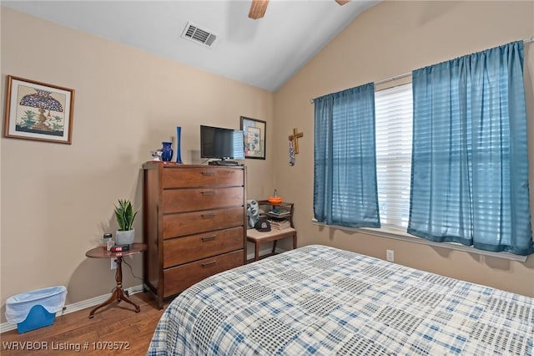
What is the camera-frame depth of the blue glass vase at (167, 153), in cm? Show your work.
Edges: (167, 141), (167, 161)
Physical span across the line of sight ≈ 19.6 cm
Span in the image = 161 - 141 = 20 px
Focal length ≈ 250 px
Distance from the camera = focal length * physical span / span in the image = 250 * 19.6 / 20 = 245.0 cm
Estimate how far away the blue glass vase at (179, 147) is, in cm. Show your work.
Edges: (179, 126), (179, 163)
Physical span across the line of sight ≈ 38.6 cm
Span in the image = 163 - 126 = 37 px
Distance from the camera = focal length * physical span / span in the image = 250 * 38.6 / 37 = 260.8 cm
